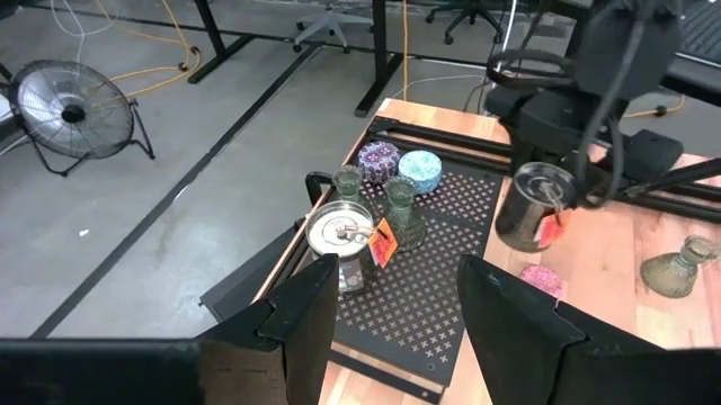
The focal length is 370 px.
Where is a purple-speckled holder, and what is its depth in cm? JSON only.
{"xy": [379, 155], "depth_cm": 54.6}
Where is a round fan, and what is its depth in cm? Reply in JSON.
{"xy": [73, 110], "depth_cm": 191.5}
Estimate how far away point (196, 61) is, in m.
2.855
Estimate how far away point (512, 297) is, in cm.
7.6
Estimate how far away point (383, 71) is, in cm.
240.6
